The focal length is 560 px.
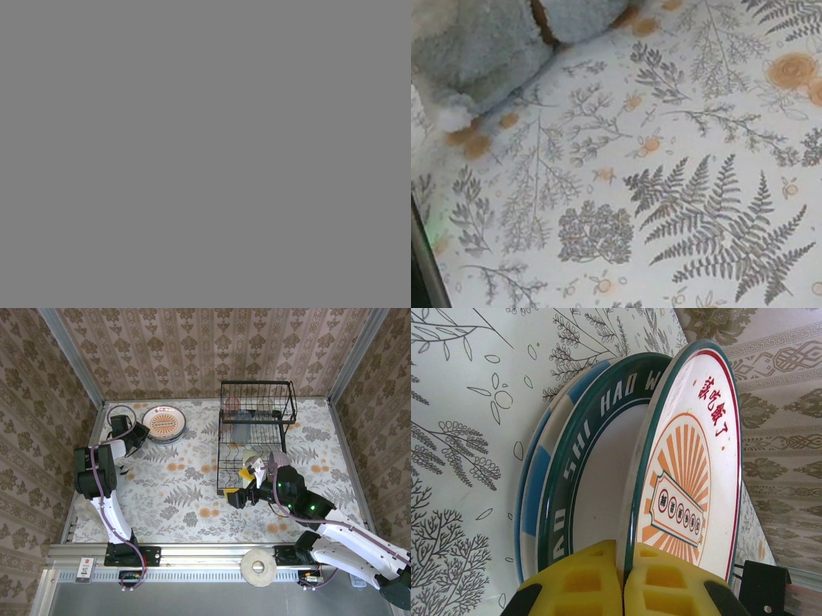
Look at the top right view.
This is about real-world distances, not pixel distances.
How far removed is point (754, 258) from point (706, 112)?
0.141 m

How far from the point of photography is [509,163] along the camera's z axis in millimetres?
512

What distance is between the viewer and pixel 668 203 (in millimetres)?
409

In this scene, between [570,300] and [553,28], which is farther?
[553,28]

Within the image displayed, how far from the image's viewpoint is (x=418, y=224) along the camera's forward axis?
0.516m

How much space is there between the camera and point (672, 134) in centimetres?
45.1

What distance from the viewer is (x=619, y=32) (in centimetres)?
57.2

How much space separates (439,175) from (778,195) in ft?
1.064

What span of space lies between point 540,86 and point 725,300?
0.306 metres

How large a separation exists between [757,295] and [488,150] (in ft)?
0.983

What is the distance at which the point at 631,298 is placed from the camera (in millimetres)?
374

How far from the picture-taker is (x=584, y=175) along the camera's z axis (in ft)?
1.521

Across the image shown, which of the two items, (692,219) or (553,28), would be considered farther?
(553,28)

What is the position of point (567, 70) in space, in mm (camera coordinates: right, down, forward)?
(-49, -85, 565)

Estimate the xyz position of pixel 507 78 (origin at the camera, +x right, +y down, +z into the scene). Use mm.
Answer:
(-104, -74, 548)

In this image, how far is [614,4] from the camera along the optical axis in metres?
0.543

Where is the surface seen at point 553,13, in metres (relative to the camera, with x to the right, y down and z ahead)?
(-0.060, -0.136, 0.535)

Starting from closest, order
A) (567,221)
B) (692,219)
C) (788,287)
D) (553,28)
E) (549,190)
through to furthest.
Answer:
(788,287), (692,219), (567,221), (549,190), (553,28)

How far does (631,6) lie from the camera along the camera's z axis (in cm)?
59.3

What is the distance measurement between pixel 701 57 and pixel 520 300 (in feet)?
0.831

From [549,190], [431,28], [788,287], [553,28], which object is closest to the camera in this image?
[788,287]

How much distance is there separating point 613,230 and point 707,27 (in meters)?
0.222
